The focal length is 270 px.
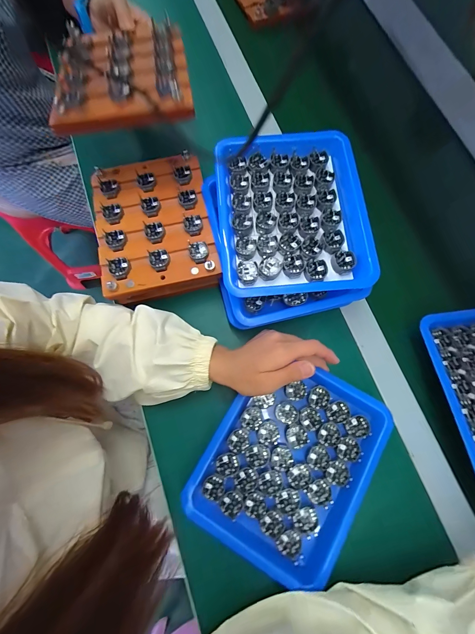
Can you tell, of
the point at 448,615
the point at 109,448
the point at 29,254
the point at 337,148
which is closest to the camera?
the point at 448,615

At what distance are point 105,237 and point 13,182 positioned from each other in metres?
0.414

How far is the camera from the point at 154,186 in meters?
0.368

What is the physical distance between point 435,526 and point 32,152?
88.5 centimetres

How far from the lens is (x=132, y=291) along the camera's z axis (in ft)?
1.105

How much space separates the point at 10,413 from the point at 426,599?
387 mm

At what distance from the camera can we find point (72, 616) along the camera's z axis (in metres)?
0.159

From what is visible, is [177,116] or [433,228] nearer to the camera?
[177,116]

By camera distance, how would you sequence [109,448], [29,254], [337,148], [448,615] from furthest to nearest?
[29,254]
[109,448]
[337,148]
[448,615]

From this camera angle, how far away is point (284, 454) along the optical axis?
1.073 feet

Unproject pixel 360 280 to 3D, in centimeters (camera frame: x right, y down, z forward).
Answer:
(13.7, -4.1, 30.4)

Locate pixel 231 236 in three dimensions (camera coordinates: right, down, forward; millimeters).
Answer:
(-7, -97, 332)

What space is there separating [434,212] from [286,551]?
1.569 m

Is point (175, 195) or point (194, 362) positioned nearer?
point (194, 362)

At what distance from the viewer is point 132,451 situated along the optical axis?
0.445 meters

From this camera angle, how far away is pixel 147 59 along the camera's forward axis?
0.321 metres

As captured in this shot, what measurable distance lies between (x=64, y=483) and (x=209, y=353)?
0.184m

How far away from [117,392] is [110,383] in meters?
0.012

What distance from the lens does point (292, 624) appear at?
0.260 metres

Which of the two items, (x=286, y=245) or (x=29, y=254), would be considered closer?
(x=286, y=245)

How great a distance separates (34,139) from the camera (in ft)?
1.753

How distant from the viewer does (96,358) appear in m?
0.311

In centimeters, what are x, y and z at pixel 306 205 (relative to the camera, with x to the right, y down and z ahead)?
(8.7, -14.0, 34.4)
